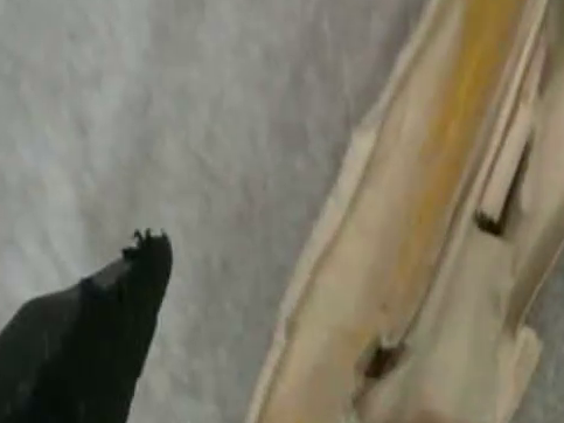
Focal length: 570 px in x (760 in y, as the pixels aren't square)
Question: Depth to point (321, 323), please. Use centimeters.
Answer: It's about 18.6 centimeters away.

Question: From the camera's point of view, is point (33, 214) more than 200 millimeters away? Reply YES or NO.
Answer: YES.

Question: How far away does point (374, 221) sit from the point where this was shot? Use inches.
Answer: Around 7.1 inches.

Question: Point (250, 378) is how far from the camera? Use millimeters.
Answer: It's about 225 millimeters away.

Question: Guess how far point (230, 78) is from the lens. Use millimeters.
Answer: 230 millimeters.

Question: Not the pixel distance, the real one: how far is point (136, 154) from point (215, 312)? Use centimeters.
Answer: Roughly 5.8 centimeters in a straight line.

